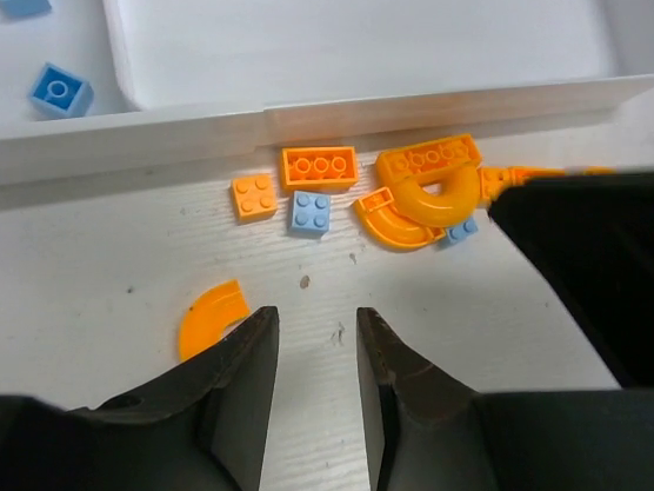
In a horizontally mirrored copy of this shot, the small blue brick located at x=60, y=94 sits on which side of the light blue brick located at x=311, y=207, right or left?
Right

In this photo, which edge of the light blue brick located at x=311, y=207 faces toward the small blue brick located at x=60, y=94: left or right?
Left

